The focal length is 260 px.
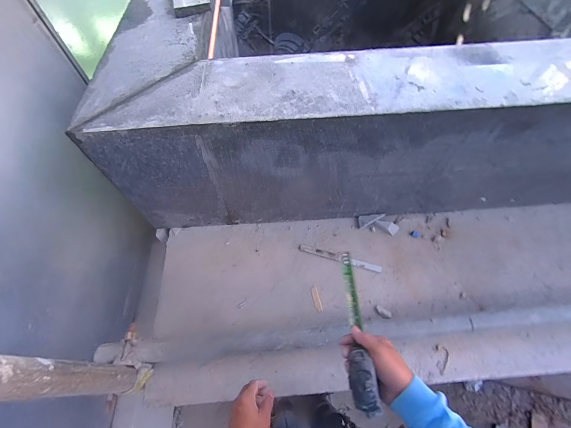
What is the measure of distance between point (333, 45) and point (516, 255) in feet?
4.741

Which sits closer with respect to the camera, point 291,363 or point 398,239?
point 291,363

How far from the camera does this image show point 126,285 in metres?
0.992

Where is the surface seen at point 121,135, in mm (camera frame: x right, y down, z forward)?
(-304, -145, 479)

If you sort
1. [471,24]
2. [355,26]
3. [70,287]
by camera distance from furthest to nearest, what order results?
[355,26] → [471,24] → [70,287]

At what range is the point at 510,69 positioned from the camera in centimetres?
52.6

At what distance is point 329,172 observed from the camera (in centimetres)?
62.9

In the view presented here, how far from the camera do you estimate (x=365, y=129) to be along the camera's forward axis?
51.2 cm

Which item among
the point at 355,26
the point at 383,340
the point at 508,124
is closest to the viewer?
the point at 383,340

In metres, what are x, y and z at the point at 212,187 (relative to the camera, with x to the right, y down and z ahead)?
(-0.181, -0.066, 0.646)

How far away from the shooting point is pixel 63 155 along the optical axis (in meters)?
0.721

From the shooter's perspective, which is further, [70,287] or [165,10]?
[70,287]

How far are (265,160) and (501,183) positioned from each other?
65.6cm

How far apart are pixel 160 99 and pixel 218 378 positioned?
0.632 metres

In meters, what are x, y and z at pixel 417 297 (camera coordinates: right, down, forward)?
(0.354, 0.223, 0.725)

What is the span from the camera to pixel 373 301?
0.717m

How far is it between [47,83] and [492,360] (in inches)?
51.67

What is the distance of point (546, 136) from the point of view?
1.898ft

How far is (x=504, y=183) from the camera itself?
745 millimetres

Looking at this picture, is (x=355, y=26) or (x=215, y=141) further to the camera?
(x=355, y=26)

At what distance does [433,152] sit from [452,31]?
3.879ft

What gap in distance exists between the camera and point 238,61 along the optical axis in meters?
0.564

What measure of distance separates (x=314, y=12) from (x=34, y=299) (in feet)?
5.719
